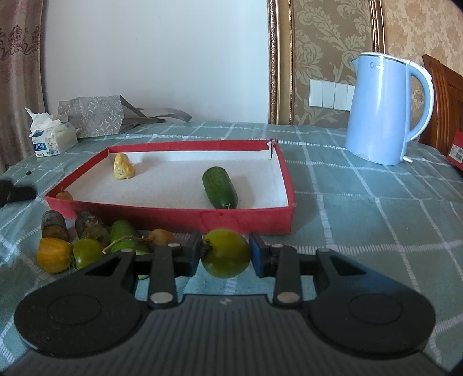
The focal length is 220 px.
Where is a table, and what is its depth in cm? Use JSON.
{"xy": [362, 220], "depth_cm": 22.0}
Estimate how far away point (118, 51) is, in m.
0.74
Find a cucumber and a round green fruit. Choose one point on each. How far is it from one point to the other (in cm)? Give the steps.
Cucumber: pixel (220, 187), depth ~ 24.1 cm
Round green fruit: pixel (226, 253), depth ~ 11.7 cm
Gap in the image plane ~ 3.5 cm
Depth gap = 24.1 - 11.7 = 12.4 cm
Distance = sqrt(gap in the image plane**2 + depth gap**2) = sqrt(3.5**2 + 12.4**2) = 12.9 cm
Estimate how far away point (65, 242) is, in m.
0.17
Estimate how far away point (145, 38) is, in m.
0.70
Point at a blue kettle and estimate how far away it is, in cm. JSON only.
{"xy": [382, 107], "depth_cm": 33.3}
